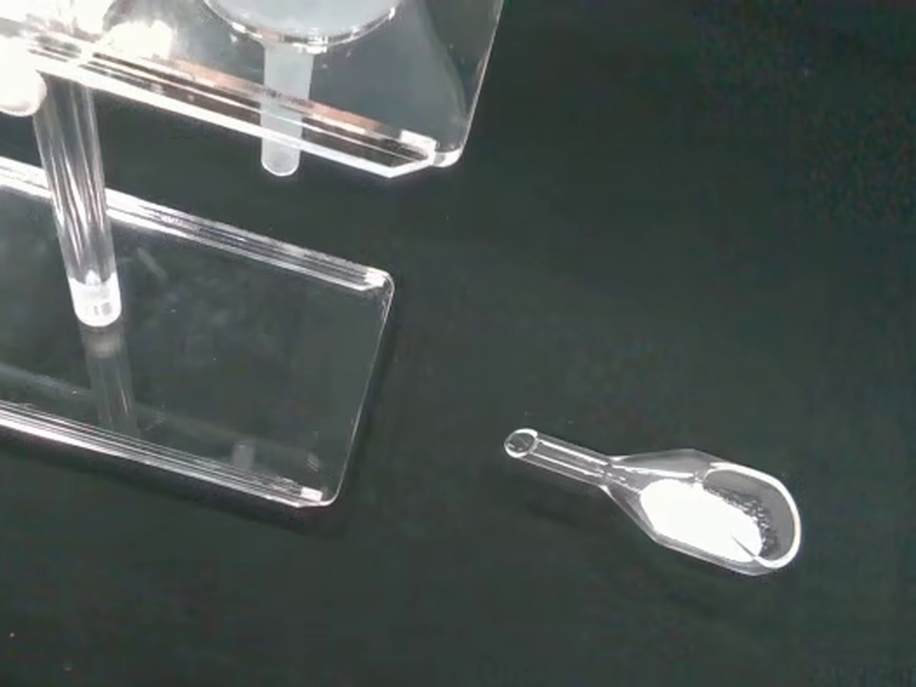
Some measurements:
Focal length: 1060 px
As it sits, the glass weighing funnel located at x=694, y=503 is 2.3 centimeters tall.
